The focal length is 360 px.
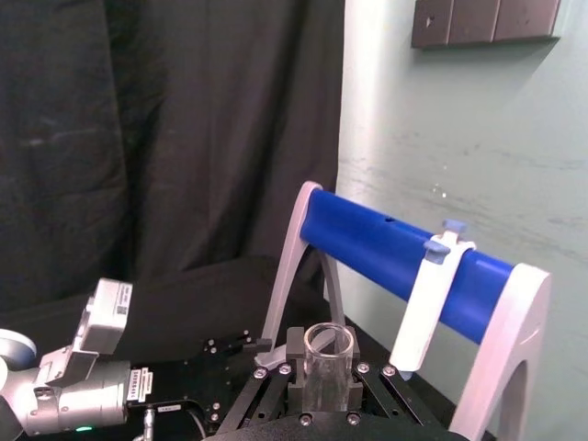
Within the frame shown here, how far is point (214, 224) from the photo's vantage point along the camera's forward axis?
0.805m

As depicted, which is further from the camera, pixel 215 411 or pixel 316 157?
pixel 316 157

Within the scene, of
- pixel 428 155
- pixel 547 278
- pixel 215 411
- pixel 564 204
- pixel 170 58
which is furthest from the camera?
pixel 428 155

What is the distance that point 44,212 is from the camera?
65.1 cm

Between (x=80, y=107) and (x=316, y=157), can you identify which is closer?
(x=80, y=107)

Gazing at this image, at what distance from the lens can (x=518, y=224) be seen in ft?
2.160

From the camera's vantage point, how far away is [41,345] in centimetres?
57.1

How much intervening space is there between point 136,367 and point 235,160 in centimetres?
50.0

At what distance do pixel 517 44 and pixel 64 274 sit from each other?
0.928 meters

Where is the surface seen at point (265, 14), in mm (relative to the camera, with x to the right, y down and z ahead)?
(-55, -404, 701)

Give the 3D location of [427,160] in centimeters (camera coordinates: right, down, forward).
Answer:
(29.6, -13.4, 79.6)

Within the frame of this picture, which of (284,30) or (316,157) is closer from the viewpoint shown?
(284,30)

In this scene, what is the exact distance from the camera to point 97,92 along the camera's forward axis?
0.627 metres

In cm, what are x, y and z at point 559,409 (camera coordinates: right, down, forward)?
(49.6, 35.2, 67.1)

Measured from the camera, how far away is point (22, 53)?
1.828 ft

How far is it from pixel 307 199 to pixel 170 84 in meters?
0.413

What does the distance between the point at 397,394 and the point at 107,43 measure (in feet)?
2.298

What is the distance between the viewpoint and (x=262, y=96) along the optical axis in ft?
2.452

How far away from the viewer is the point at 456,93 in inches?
27.94

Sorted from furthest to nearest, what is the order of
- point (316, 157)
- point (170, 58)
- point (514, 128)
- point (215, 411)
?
point (316, 157) > point (170, 58) > point (514, 128) > point (215, 411)

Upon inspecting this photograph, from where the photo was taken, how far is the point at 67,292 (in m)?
0.726

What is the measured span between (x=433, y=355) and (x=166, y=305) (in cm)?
65.3

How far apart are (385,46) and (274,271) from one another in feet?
1.888
